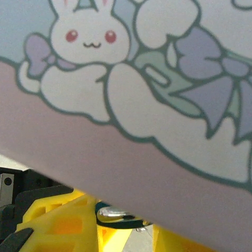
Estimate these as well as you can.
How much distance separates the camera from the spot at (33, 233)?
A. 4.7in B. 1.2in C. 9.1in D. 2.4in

D

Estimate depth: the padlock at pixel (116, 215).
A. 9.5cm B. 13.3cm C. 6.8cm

C

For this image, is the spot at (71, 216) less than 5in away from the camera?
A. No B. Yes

B

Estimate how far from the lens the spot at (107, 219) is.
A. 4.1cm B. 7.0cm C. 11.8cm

B

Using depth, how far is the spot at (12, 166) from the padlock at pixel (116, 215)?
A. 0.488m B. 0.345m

B

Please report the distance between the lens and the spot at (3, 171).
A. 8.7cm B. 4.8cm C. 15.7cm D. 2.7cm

C

